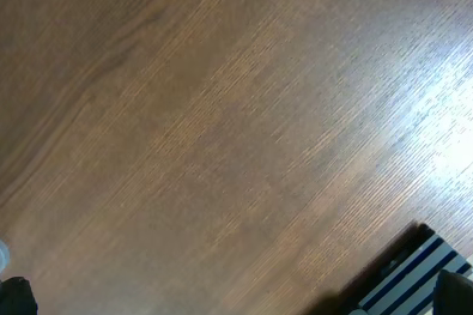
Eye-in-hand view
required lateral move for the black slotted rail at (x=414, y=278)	right
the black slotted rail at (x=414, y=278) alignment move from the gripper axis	right 19.0 centimeters, then down 19.4 centimeters
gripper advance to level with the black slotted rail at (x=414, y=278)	22.4 centimeters
